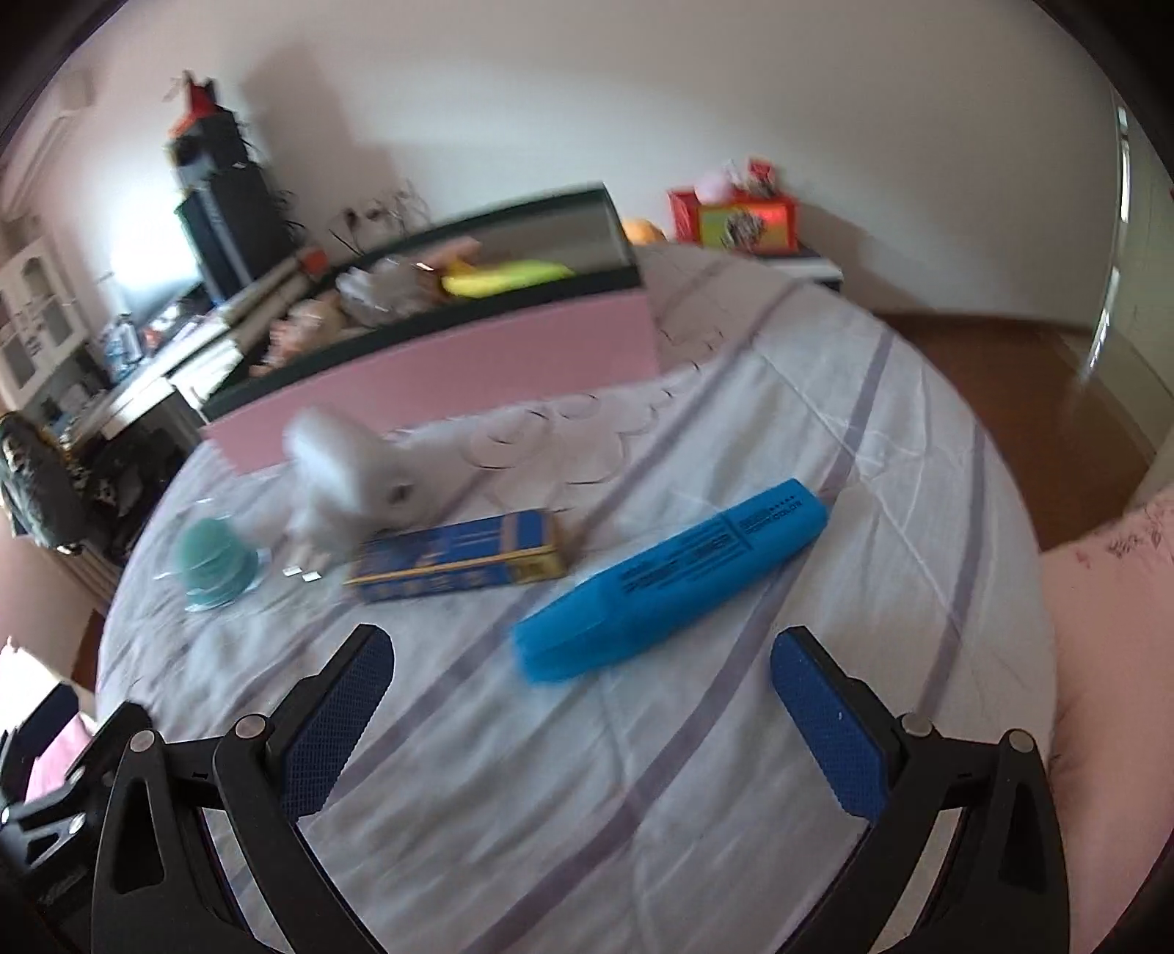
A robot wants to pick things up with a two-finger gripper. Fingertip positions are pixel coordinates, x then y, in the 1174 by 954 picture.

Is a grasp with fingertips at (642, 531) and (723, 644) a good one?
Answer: Yes

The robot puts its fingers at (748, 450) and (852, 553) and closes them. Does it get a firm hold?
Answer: No

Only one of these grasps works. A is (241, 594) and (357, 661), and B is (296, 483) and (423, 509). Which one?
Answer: B

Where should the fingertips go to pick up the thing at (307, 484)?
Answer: [[295, 481], [431, 503]]

